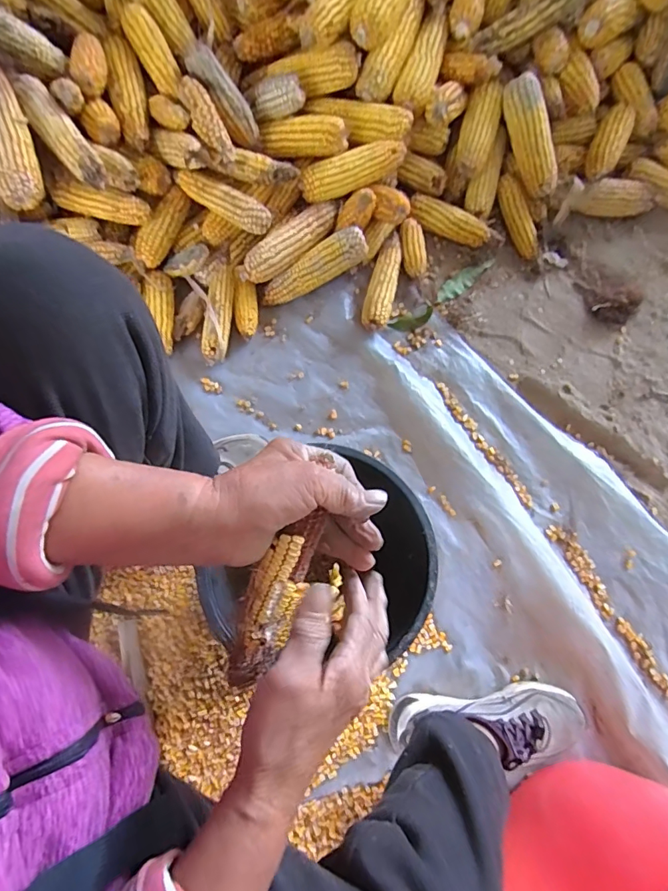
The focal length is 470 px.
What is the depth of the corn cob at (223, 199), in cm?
61.0
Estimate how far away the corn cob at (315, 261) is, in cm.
66.0
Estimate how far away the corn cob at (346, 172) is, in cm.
62.2
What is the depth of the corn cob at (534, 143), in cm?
61.4
